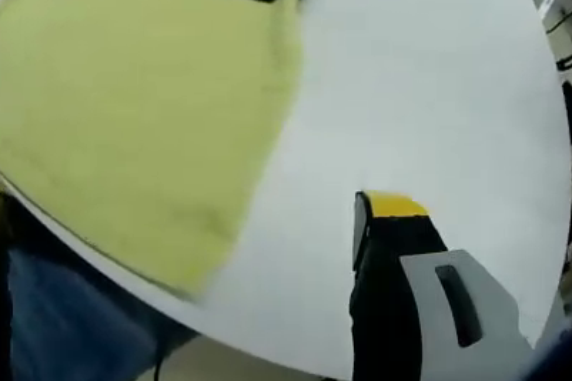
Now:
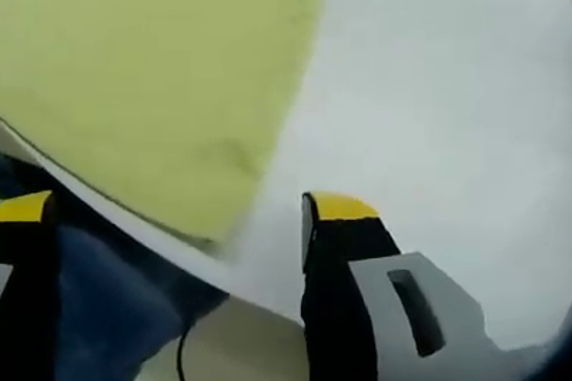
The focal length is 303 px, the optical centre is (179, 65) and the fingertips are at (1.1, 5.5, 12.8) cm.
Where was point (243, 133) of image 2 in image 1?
[219, 198]
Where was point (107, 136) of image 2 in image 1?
[91, 190]
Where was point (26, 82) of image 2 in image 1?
[14, 129]
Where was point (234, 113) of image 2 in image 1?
[211, 180]
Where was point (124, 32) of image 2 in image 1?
[111, 94]
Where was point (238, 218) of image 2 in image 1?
[212, 273]
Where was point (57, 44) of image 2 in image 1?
[46, 97]
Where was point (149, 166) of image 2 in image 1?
[130, 222]
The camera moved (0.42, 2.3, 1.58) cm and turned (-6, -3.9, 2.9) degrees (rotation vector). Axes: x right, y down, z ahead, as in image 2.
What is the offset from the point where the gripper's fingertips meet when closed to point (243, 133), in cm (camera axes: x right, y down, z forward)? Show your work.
Match in image 1: (219, 198)
Lens distortion: too large to triangulate
Depth ≈ 15.2 cm
Right of the camera = (x - centre x) · depth / focal length = (243 - 179) · 15.2 / 303 = 3.2 cm
Down from the camera = (y - centre y) · depth / focal length = (133 - 65) · 15.2 / 303 = 3.4 cm
Offset = (right, down, depth) - fingertips = (3.2, 3.4, 15.2) - (1.1, 5.5, 12.8) = (2.1, -2.1, 2.4) cm
Is that point where the fingertips would close? no
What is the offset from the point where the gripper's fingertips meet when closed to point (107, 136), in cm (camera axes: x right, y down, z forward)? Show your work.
Match in image 1: (91, 190)
Lens distortion: too large to triangulate
Depth ≈ 17.1 cm
Right of the camera ≈ -4.2 cm
Down from the camera ≈ 4.2 cm
Offset = (right, down, depth) - fingertips = (-4.2, 4.2, 17.1) - (1.1, 5.5, 12.8) = (-5.3, -1.3, 4.3) cm
Is that point where the fingertips would close? no
